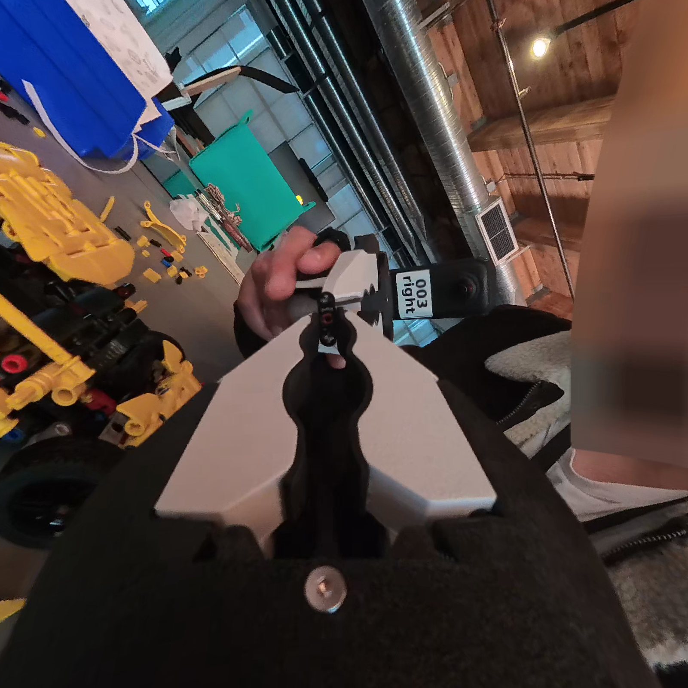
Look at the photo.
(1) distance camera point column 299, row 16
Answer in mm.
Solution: 4999 mm.
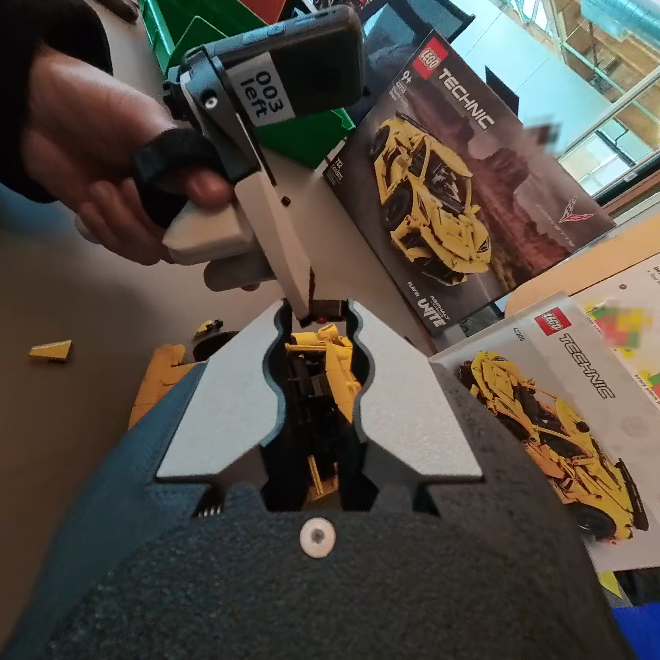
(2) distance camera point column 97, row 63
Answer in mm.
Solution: 180 mm.
